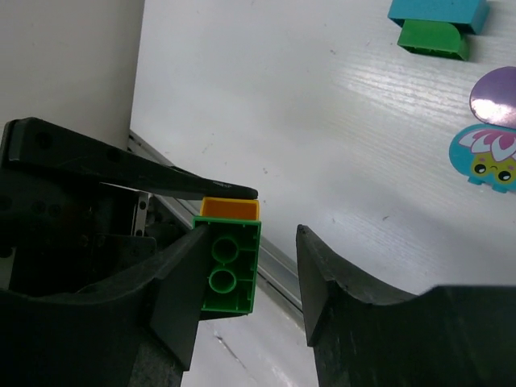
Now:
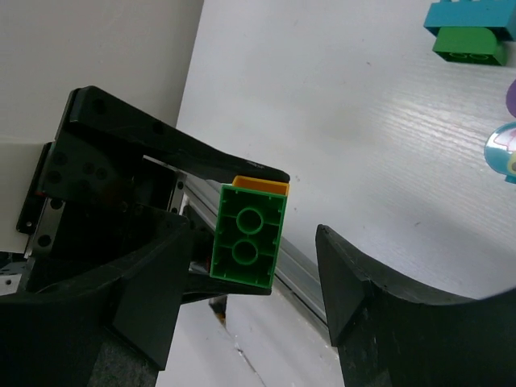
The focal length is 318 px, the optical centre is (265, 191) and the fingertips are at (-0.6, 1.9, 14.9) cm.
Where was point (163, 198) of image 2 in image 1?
[125, 221]
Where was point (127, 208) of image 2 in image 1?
[88, 241]
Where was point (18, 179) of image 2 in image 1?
out of view
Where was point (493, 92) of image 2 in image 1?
[457, 89]
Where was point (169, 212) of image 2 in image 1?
[134, 236]
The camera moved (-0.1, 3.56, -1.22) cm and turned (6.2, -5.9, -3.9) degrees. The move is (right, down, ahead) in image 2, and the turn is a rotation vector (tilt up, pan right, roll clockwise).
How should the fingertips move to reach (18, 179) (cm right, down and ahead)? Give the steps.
Same point in image 1: out of view, so can't triangulate
Depth ≈ 15.8 cm
Right of the camera ≈ -12.5 cm
Down from the camera ≈ -0.6 cm
From the fingertips = (right, down, depth) − fingertips = (-12.5, -0.6, 15.8) − (-0.6, 1.9, 14.9) = (-11.9, -2.5, 0.9) cm
If I closed now, would that point be between the fingertips? no
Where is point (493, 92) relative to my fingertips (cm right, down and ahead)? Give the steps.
Same point in image 1: (457, 89)
Lens distortion: small
With the camera's turn undone = (457, 89) rotated by (-6.2, 5.9, 3.9) degrees = (504, 135)
Parallax in y = 135 − 92 = 43 px
Pixels from centre = 135 − 191 = -56 px
Depth = (focal length × move down − pixels from centre × move ahead) / parallax = (318 × 3.56 − (-56) × (-1.22)) / 43 = (1132.08 − 68.32) / 43 = 1063.76 / 43 = 24.7 cm
Right of the camera ≈ 18.1 cm
Down from the camera ≈ -7.8 cm
From the fingertips = (right, down, depth) − fingertips = (18.1, -7.8, 24.7) − (-0.6, 1.9, 14.9) = (18.7, -9.7, 9.8) cm
If I closed now, would that point be between the fingertips? no
